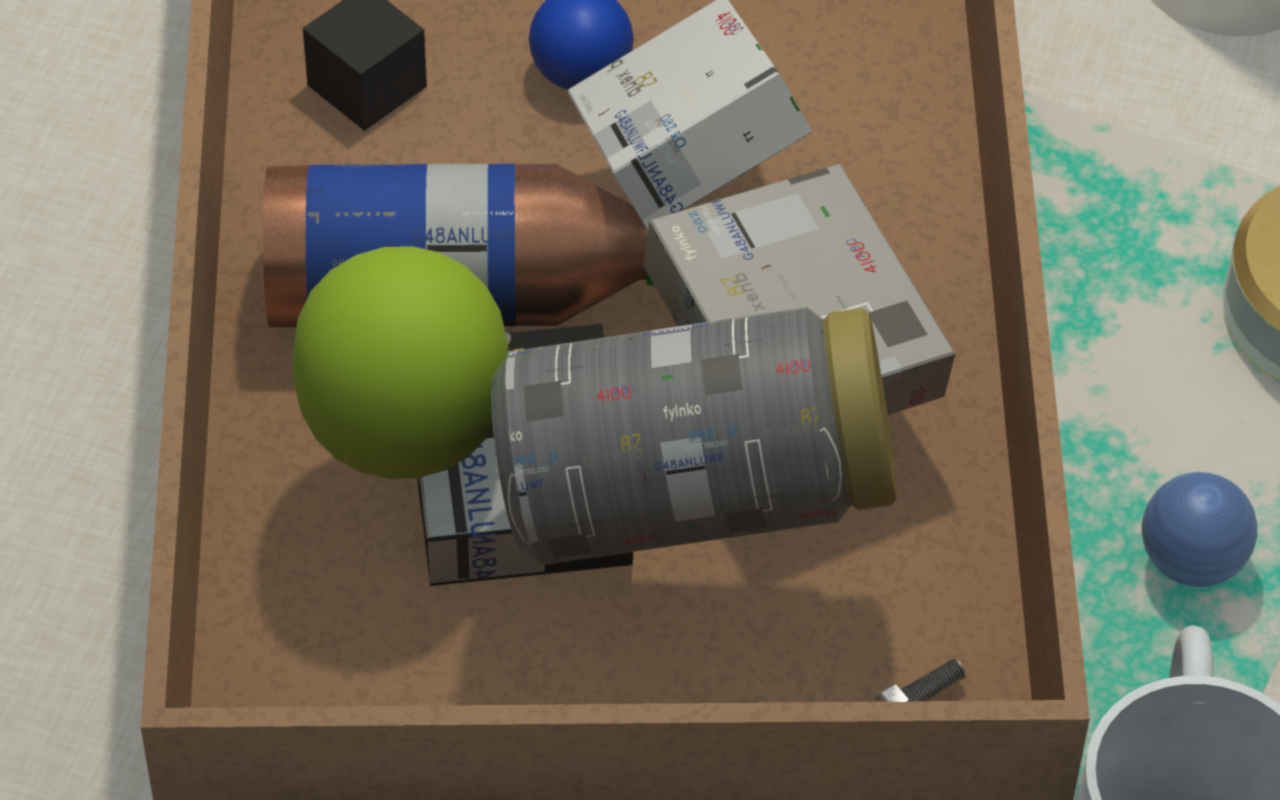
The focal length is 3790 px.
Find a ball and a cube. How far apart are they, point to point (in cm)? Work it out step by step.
Ball: pixel (578, 38), depth ≈ 142.1 cm
Cube: pixel (365, 59), depth ≈ 141.6 cm
Gap across the image ≈ 8.0 cm
Depth gap = 142.1 − 141.6 = 0.5 cm
Distance = √(gap across the image² + depth gap²) = √(8.0² + 0.5²) = 8.0 cm
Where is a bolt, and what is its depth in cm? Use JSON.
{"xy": [925, 684], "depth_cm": 128.1}
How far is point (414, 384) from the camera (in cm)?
124.9
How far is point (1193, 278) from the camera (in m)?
1.404
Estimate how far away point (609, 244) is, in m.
1.350
